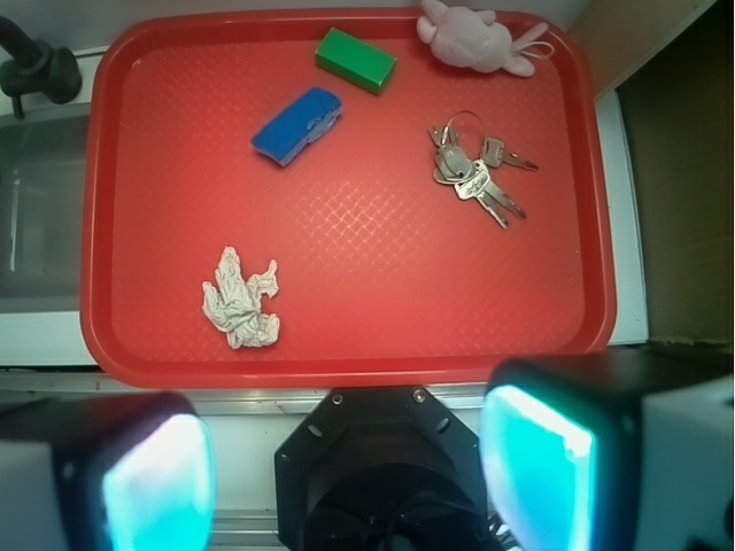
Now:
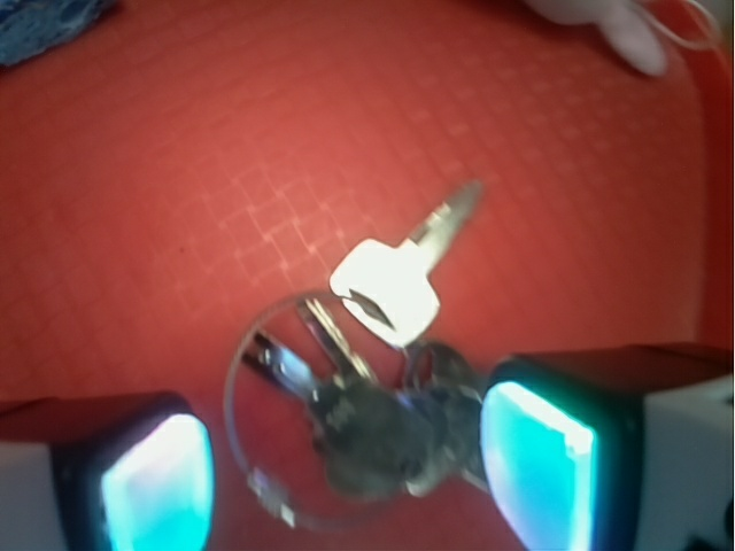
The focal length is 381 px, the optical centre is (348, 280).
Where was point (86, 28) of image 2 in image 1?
[331, 125]
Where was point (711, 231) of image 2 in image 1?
[570, 128]
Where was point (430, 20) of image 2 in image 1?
[440, 88]
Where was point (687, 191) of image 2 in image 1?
[556, 116]
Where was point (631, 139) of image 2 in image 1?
[526, 105]
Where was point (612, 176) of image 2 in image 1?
[522, 121]
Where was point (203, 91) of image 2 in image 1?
[377, 136]
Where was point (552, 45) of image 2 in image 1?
[487, 80]
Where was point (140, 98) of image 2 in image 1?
[359, 144]
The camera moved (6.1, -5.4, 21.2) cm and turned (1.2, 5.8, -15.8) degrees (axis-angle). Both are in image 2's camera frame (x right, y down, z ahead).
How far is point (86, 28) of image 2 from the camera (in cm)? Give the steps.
Match in image 1: (331, 125)
Lens distortion: too large to triangulate
Depth: about 9.3 cm
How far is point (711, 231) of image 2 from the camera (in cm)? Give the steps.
Match in image 1: (570, 128)
Lens distortion: too large to triangulate
Depth: about 11.4 cm
